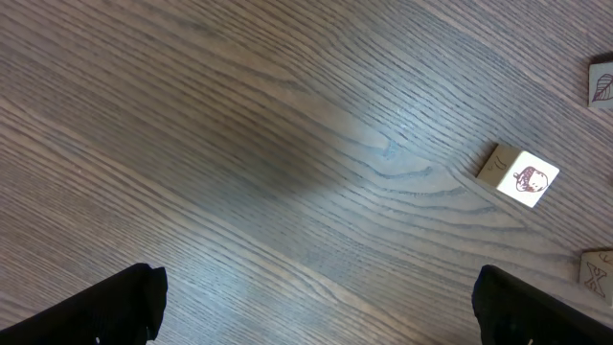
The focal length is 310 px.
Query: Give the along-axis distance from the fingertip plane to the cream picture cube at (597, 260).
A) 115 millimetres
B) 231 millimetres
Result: A
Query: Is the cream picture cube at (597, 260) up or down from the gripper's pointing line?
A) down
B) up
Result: A
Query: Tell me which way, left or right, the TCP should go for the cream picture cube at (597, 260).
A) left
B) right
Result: B
